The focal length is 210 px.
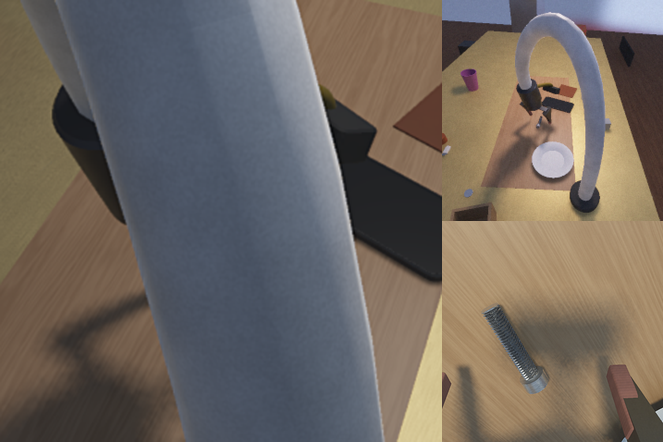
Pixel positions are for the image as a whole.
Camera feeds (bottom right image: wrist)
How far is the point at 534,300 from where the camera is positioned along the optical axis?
0.439ft

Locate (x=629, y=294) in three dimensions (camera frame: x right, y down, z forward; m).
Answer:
(0.052, -0.025, 0.141)

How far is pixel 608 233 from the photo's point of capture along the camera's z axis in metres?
0.124

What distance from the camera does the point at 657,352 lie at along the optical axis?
0.536 feet

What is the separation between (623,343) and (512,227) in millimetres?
108

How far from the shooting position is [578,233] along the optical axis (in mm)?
122

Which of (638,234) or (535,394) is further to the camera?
(535,394)

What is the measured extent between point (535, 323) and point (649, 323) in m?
0.083

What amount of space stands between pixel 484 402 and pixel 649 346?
0.136 meters

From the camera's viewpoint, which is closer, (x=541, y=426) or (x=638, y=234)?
(x=638, y=234)

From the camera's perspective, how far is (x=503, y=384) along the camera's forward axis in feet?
0.512

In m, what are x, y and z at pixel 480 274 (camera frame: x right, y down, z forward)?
(-0.043, -0.034, 0.123)

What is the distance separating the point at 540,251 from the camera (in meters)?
0.123

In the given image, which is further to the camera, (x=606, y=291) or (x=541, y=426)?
(x=541, y=426)

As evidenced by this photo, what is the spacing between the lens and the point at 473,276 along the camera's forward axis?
123mm

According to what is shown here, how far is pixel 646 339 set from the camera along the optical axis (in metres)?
0.157
